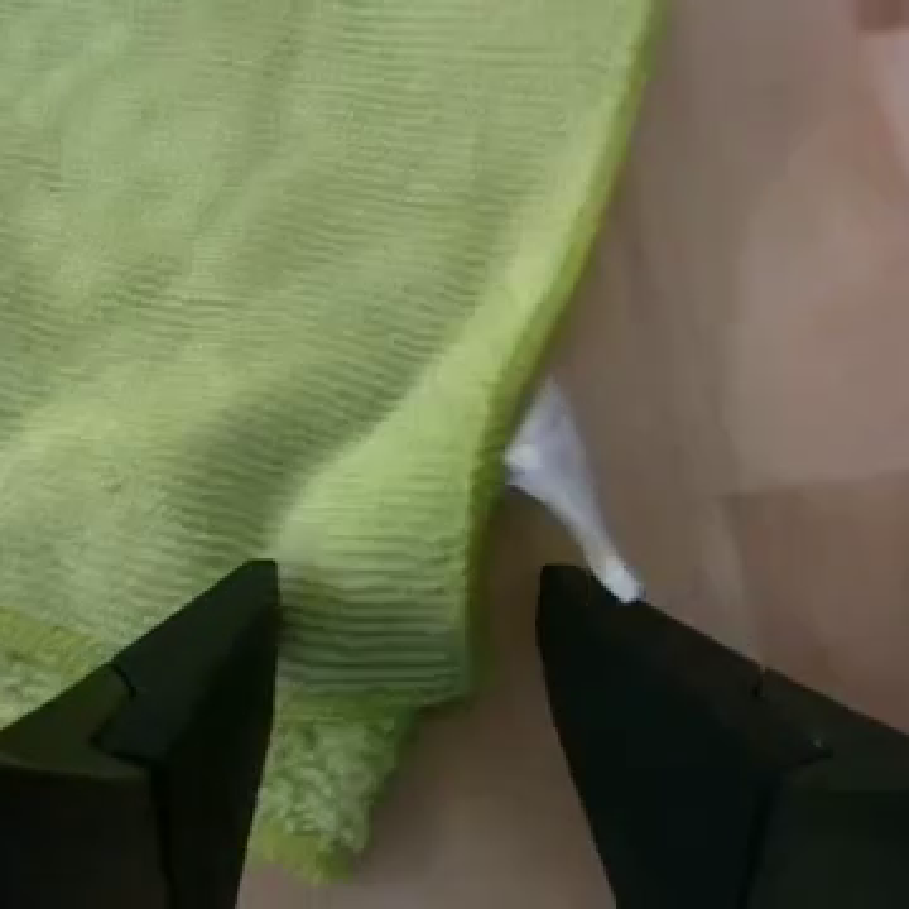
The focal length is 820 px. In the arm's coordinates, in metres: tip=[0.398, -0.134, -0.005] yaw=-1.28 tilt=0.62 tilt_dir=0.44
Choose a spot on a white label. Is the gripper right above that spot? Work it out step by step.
White label: at (564, 481)
Spot straight below the gripper: (425, 604)
Gap right in the image ~ 0.019 m
Gap up in the image ~ 0.016 m
Image right, in the arm's axes = (cos(yaw), sin(yaw)) = (cos(-1.28), sin(-1.28)) = (0.287, -0.958)
Image up, in the arm's axes = (-sin(yaw), cos(yaw)) = (0.958, 0.287)
Move = gap right * image right + gap up * image up = 0.019 * (0.287, -0.958) + 0.016 * (0.958, 0.287) = (0.021, -0.014) m
Target = tip + move = (0.398, -0.134) + (0.021, -0.014) = (0.419, -0.148) m
Distance to move = sqrt(0.021**2 + (-0.014)**2) = 0.025 m
Lined up (within 0.02 m)? 0.025 >= 0.02, so no
